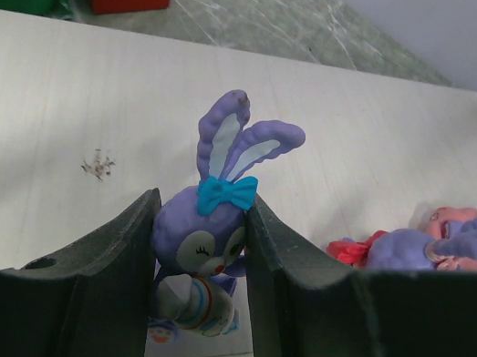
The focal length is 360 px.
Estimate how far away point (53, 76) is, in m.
0.202
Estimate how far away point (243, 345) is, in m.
0.153
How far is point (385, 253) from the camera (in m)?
0.151
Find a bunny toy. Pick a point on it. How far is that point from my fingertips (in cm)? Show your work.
Where the fingertips would meet: at (202, 199), depth ~ 14.9 cm
Bunny toy: at (198, 227), depth ~ 11.3 cm
Ahead = object depth - fingertip depth = 11.3 - 14.9 = -3.6 cm
Right of the fingertips ~ 0.0 cm
Down from the fingertips ~ 0.4 cm
Straight-line distance = sqrt(ahead**2 + right**2 + down**2) = sqrt((-3.6)**2 + 0.0**2 + 0.4**2) = 3.6 cm
